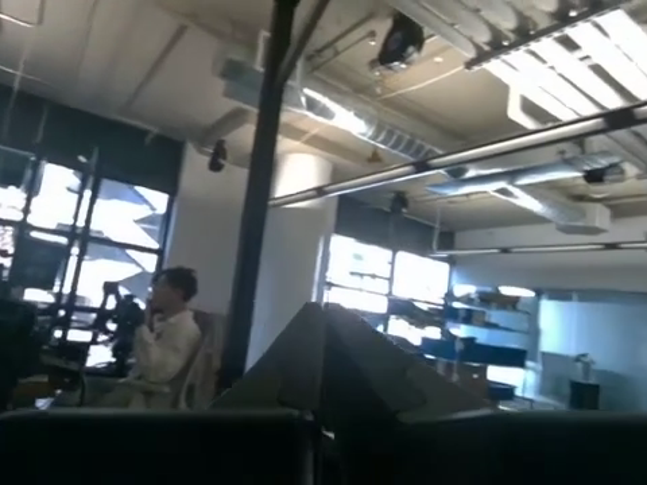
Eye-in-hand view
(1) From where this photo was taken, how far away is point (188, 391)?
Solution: That's 7.0 feet.
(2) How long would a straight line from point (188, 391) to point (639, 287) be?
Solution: About 14.4 feet, straight-line.
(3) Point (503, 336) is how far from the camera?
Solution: Maybe 16.8 feet.
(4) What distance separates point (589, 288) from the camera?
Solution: 15.5 feet or so.
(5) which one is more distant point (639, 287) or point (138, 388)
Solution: Point (639, 287) is deeper.
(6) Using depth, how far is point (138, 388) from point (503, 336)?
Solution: Close to 14.0 feet.
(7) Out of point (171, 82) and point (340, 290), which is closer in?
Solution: It looks like point (171, 82) is nearer.
